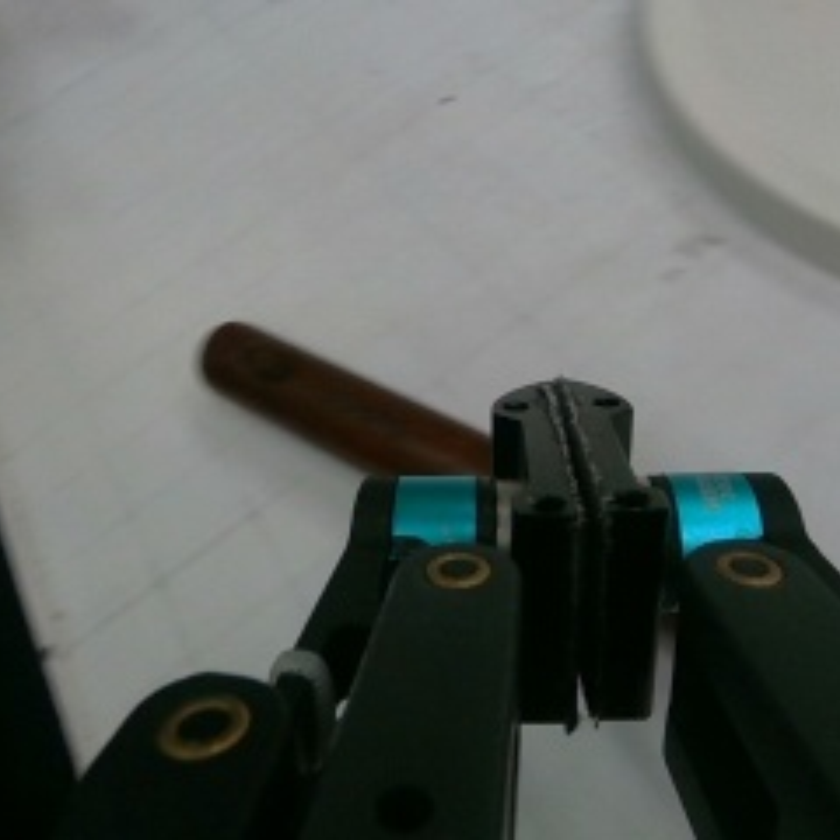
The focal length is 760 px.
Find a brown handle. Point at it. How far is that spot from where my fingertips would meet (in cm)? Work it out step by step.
Where the fingertips would meet: pixel (535, 463), depth ≈ 11.2 cm
Brown handle: pixel (397, 439), depth ≈ 14.7 cm
Forward = object depth - fingertip depth = 14.7 - 11.2 = 3.5 cm
Right of the fingertips ≈ -2.4 cm
Down from the fingertips ≈ -0.3 cm
Total distance = √(forward² + right² + down²) = √(3.5² + (-2.4)² + (-0.3)²) = 4.3 cm
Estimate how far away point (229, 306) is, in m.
0.195
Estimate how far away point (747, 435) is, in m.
0.143
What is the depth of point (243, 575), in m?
0.155
